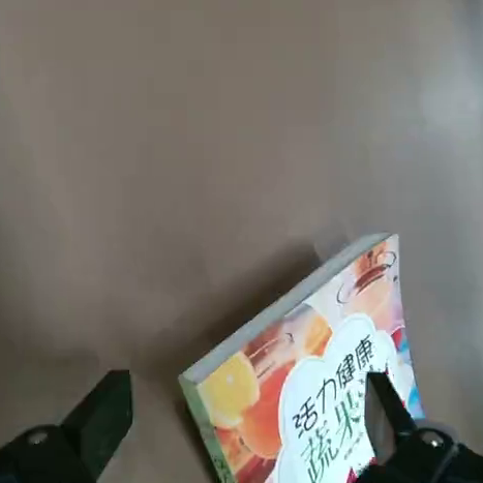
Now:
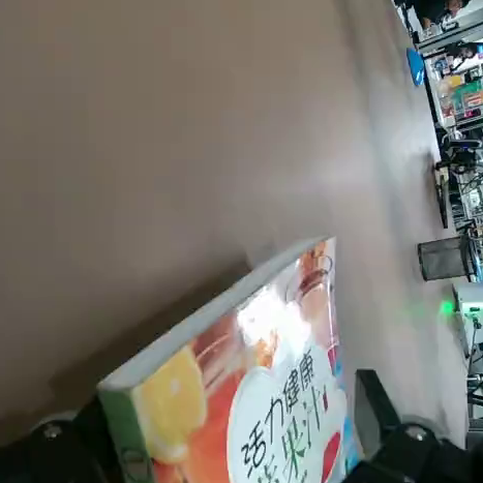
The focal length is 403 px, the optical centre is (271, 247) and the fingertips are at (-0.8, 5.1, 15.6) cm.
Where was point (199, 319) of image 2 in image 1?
[249, 329]
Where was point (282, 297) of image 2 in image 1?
[334, 298]
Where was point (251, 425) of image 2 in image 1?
[302, 400]
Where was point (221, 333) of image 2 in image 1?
[270, 337]
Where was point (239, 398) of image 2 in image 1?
[289, 382]
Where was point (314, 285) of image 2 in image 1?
[374, 280]
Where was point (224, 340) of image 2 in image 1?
[274, 342]
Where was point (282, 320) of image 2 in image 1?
[335, 316]
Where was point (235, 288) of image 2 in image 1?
[287, 296]
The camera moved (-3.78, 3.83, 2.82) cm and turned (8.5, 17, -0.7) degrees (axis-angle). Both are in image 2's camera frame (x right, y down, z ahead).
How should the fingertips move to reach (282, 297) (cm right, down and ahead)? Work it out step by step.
Match in image 1: (334, 298)
Lens distortion: small
With the camera's turn undone = (334, 298) rotated by (-8.5, -17, 0.7) degrees = (212, 361)
Shift in x = 212 - 282 = -70 px
Pixels from centre = 212 - 271 = -59 px
Depth = (focal length · move right - pixels from centre · move ahead) / shift = (403 · (-3.78) - (-59) · 2.82) / (-70) = (-1523.34 - (-166.38)) / (-70) = -1356.96 / (-70) = 19.4 cm
Right of the camera = (x - centre x) · depth / focal length = (282 - 271) · 19.4 / 403 = 0.5 cm
Down from the camera = (y - centre y) · depth / focal length = (297 - 247) · 19.4 / 403 = 2.4 cm
From the fingertips = (right, down, depth) - fingertips = (0.5, 2.4, 19.4) - (-0.8, 5.1, 15.6) = (1.3, -2.7, 3.8) cm
If I closed now, would that point be between the fingertips? no
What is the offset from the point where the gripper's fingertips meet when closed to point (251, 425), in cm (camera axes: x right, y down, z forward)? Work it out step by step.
Match in image 1: (302, 400)
Lens distortion: small
With the camera's turn undone = (302, 400) rotated by (-8.5, -17, 0.7) degrees = (176, 478)
Shift in x = 176 - 251 = -75 px
Pixels from centre = 176 - 271 = -95 px
Depth = (focal length · move right - pixels from centre · move ahead) / shift = (403 · (-3.78) - (-95) · 2.82) / (-75) = (-1523.34 - (-267.9)) / (-75) = -1255.44 / (-75) = 16.7 cm
Right of the camera = (x - centre x) · depth / focal length = (251 - 271) · 16.7 / 403 = -0.8 cm
Down from the camera = (y - centre y) · depth / focal length = (425 - 247) · 16.7 / 403 = 7.4 cm
From the fingertips = (right, down, depth) - fingertips = (-0.8, 7.4, 16.7) - (-0.8, 5.1, 15.6) = (0.0, 2.3, 1.1) cm
If I closed now, would that point be between the fingertips? no
